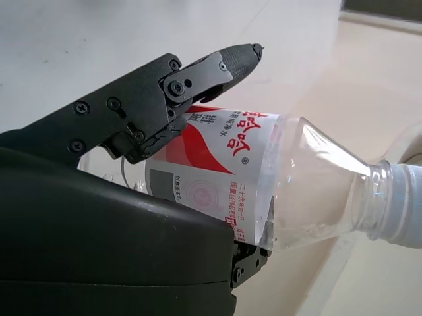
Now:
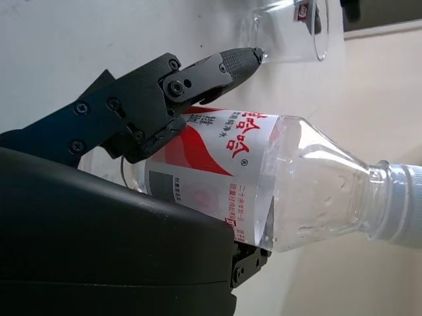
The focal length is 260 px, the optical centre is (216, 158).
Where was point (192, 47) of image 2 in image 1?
out of view
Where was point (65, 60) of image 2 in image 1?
out of view
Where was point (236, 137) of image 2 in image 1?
moved
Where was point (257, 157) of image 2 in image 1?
moved
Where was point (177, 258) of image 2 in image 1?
on the gripper
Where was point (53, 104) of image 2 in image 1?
out of view
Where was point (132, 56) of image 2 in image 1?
out of view
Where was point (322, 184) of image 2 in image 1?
moved
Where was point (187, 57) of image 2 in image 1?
out of view
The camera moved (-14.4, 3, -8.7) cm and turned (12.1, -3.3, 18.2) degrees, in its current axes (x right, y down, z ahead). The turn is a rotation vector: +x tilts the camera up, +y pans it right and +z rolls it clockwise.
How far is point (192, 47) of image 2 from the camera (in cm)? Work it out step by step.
Same point in image 1: out of view, so can't triangulate
Depth by eye ≈ 24.2 cm
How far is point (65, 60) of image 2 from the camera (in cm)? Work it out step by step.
Same point in image 1: out of view, so can't triangulate
Depth by eye ≈ 15.1 cm
